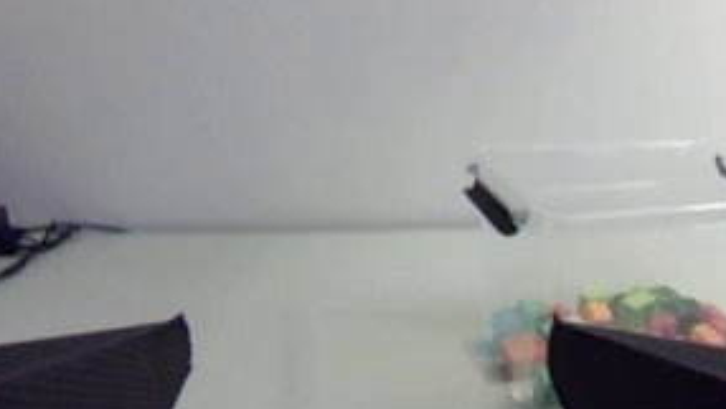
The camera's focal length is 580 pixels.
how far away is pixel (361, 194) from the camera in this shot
801 millimeters
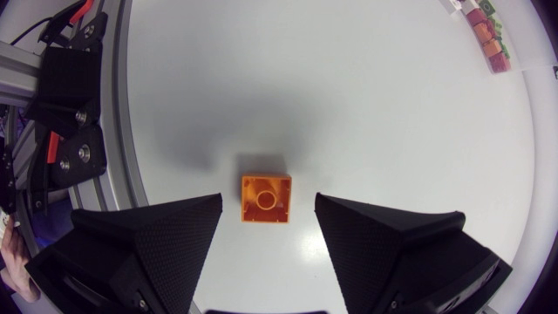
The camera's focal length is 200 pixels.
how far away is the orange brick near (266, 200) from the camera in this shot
127 millimeters
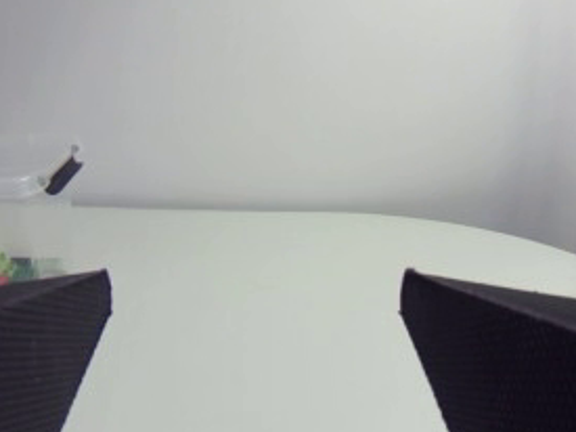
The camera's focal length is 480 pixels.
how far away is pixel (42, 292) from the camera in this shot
73 millimeters
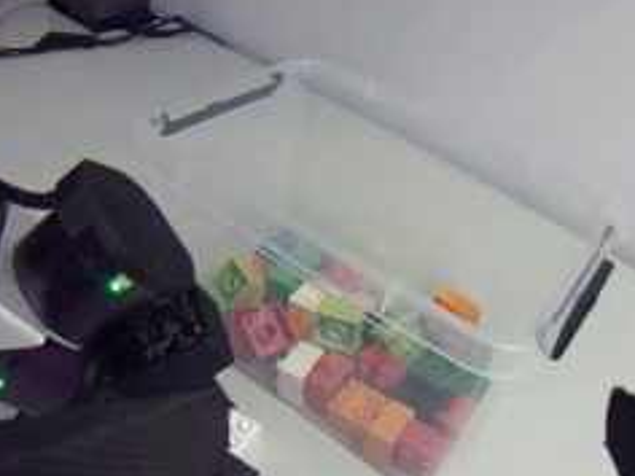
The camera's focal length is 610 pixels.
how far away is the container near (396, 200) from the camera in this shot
469 millimeters
